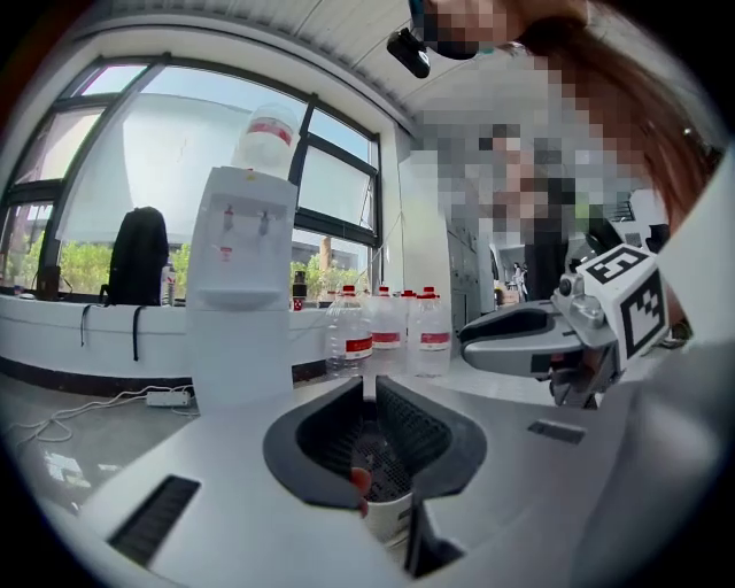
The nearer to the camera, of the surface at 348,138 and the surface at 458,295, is the surface at 458,295.
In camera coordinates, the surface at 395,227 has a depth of 1.55 m.
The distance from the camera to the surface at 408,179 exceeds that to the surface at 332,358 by 0.64 m.
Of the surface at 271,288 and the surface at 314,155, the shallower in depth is the surface at 271,288.
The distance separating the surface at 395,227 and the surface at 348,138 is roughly 1.28 m.
